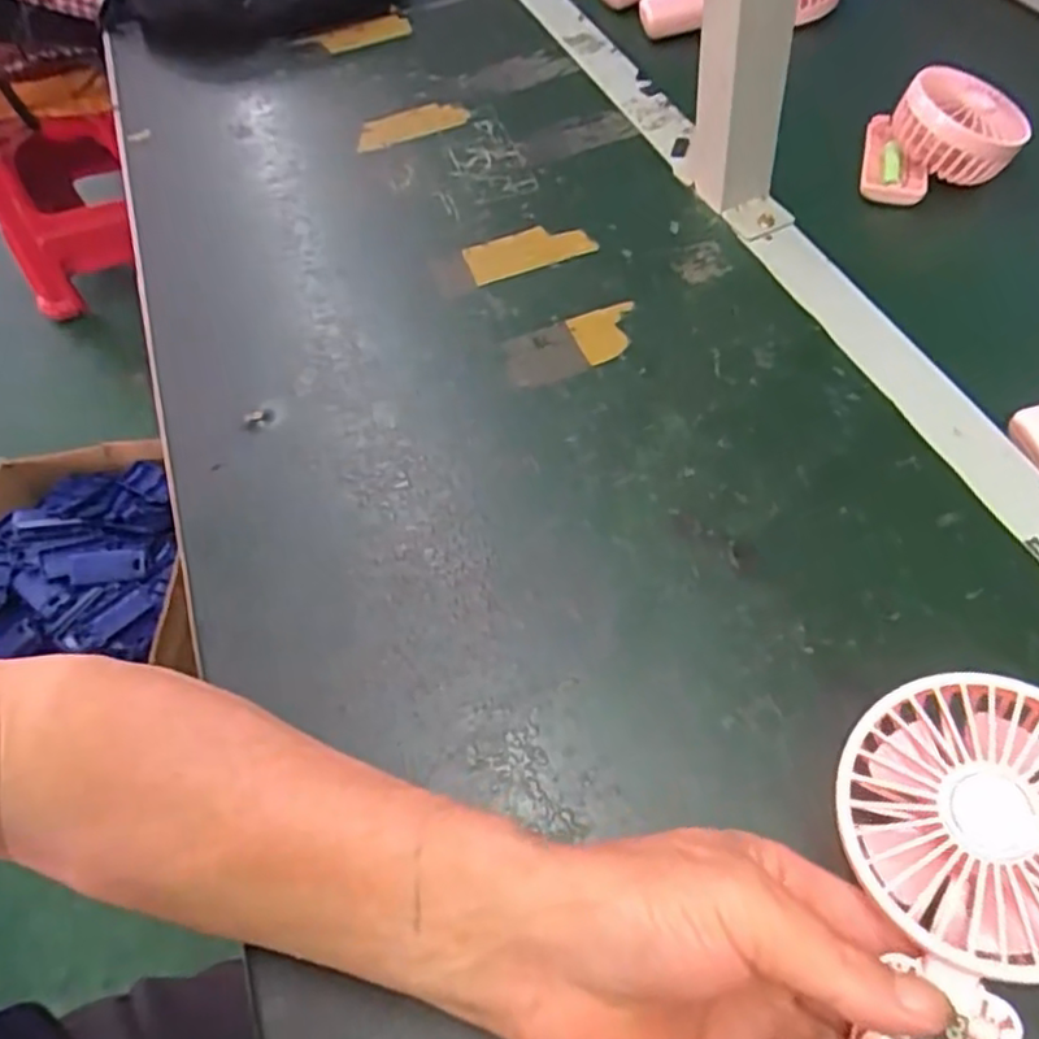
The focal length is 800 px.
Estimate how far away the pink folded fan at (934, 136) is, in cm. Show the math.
Edge pixels: (865, 136), (1031, 136)
Actual size ≈ 12.1 cm
Apparent size = 1031 - 865 = 166 px
Depth = focal length × actual size / apparent size = 800 × 12.1 / 166 = 58.3 cm
